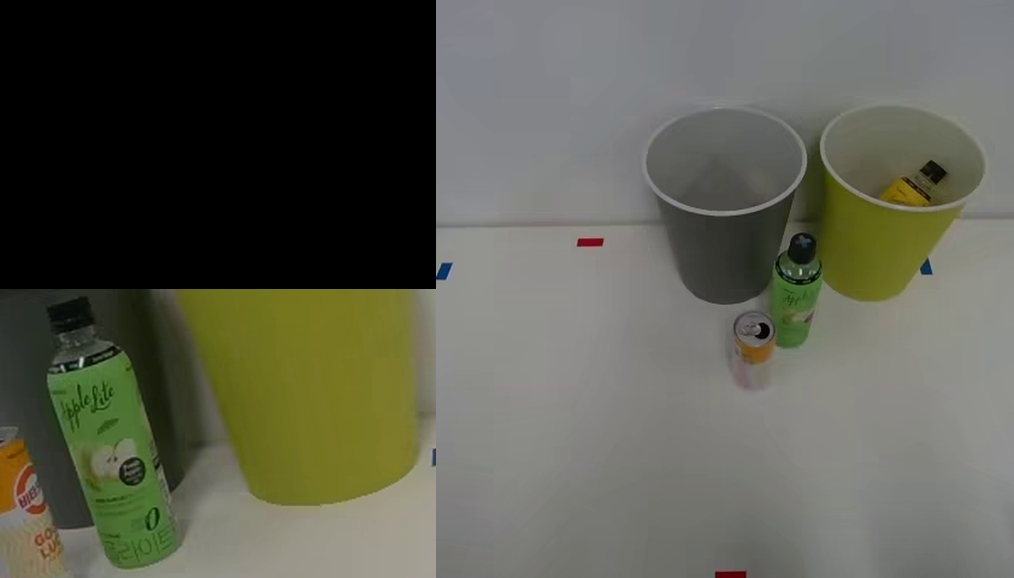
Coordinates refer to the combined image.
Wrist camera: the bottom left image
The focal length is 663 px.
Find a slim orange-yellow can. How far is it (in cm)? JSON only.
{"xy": [14, 519], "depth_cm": 44.8}
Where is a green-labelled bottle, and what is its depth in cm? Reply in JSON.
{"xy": [112, 436], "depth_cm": 47.4}
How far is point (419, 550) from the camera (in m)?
0.441
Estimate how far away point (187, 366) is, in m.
0.700
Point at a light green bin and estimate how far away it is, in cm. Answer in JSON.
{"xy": [303, 345], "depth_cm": 47.9}
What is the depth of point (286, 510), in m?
0.543
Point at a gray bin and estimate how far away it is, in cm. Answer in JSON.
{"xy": [0, 345], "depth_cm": 52.8}
